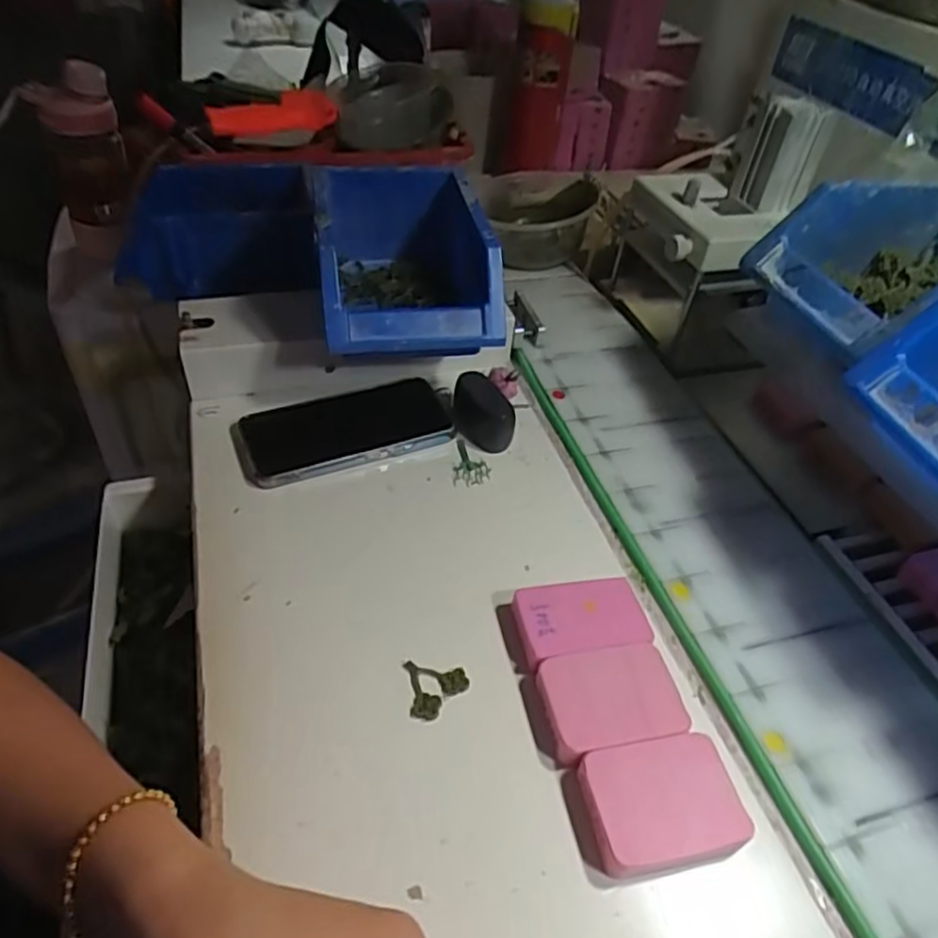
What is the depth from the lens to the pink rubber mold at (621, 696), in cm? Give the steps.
Edges: (545, 716), (672, 679)
Physical size parallel to the image plane ≈ 6.8 cm
Apparent size = √((672 − 545)² + (716 − 679)²) = 132 px
Focal length ≈ 670 px
Depth = focal length × physical size ÷ apparent size = 670 × 6.8 ÷ 132 = 34.5 cm
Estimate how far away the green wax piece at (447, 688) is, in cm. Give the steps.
Edges: (409, 683), (469, 683)
Physical size parallel to the image plane ≈ 3.2 cm
Apparent size = 469 − 409 = 60 px
Depth = focal length × physical size ÷ apparent size = 670 × 3.2 ÷ 60 = 35.7 cm
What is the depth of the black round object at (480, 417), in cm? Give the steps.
Edges: (482, 374), (482, 451)
Physical size parallel to the image plane ≈ 5.7 cm
Apparent size = 451 − 374 = 77 px
Depth = focal length × physical size ÷ apparent size = 670 × 5.7 ÷ 77 = 49.6 cm
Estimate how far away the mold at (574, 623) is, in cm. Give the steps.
Edges: (518, 634), (639, 604)
Physical size parallel to the image plane ≈ 7.0 cm
Apparent size = √((639 − 518)² + (634 − 604)²) = 125 px
Depth = focal length × physical size ÷ apparent size = 670 × 7.0 ÷ 125 = 37.5 cm
